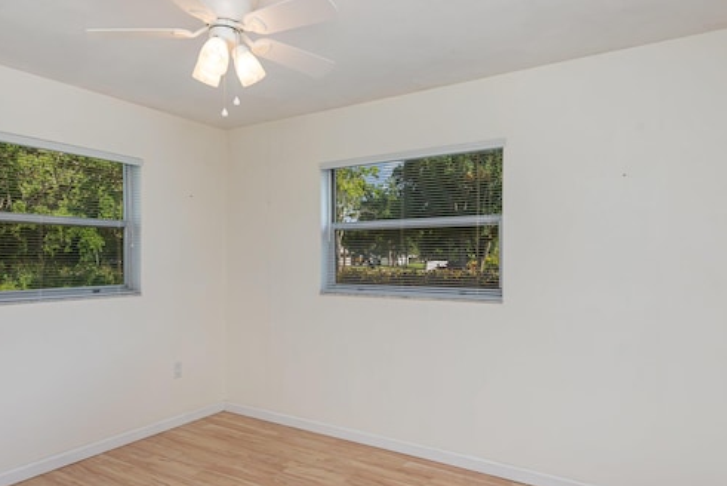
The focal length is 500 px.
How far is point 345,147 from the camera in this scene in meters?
3.68

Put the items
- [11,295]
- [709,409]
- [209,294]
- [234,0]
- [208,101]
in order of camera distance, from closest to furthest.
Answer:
[234,0]
[709,409]
[11,295]
[208,101]
[209,294]

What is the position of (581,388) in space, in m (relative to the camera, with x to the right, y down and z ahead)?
(1.20, 0.81, 2.78)

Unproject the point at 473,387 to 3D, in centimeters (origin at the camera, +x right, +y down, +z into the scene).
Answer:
(68, 90, 312)

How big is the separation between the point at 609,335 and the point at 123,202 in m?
3.30

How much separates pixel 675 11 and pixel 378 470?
2.86 meters

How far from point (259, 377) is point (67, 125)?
2.29m

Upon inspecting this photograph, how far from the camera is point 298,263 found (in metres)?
3.89

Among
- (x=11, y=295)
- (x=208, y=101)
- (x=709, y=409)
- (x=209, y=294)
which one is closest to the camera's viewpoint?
(x=709, y=409)

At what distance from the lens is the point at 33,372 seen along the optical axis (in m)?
2.93

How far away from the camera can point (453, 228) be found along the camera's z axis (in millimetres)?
3340

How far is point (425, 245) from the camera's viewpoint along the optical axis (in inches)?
136

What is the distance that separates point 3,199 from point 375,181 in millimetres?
2337

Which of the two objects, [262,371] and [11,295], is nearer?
[11,295]

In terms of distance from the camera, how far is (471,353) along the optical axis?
313cm

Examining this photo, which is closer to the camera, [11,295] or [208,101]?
[11,295]

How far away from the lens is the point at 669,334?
101 inches

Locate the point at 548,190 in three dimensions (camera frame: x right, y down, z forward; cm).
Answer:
(105, -30, 292)

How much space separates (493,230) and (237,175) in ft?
7.29

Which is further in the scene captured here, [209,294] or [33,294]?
[209,294]

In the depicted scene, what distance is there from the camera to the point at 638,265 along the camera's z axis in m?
2.65

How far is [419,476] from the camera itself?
9.86ft

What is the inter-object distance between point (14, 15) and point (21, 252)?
1.40 metres
